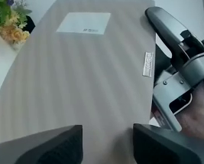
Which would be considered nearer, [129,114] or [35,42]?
[129,114]

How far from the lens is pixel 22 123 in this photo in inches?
5.03

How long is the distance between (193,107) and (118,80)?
0.373 ft

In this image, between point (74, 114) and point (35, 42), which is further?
point (35, 42)

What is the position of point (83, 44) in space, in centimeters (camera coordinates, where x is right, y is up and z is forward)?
(-2.4, 4.5, 13.4)

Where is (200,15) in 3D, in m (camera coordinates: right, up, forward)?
(1.338, 0.884, 1.078)

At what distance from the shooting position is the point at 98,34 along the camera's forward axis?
5.24 inches

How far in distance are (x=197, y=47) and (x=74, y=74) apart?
16.8 cm

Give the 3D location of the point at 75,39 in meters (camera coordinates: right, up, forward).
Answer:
(-0.034, 0.052, 0.137)

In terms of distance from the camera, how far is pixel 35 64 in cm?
13.9

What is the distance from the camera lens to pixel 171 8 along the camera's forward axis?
87.9cm

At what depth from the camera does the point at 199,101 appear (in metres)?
0.126

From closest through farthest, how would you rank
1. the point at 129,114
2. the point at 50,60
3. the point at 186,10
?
the point at 129,114, the point at 50,60, the point at 186,10

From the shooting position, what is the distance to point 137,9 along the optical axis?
163 mm

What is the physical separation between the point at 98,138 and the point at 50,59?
0.349ft

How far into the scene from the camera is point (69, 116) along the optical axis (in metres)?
0.120

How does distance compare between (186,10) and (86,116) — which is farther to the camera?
(186,10)

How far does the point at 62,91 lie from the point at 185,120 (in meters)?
0.161

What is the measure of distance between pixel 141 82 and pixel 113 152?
7.6 cm

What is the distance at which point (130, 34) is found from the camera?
5.08 inches

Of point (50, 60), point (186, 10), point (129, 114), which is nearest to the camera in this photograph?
point (129, 114)

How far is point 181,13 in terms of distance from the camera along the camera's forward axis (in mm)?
953

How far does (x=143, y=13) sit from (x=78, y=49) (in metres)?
0.122
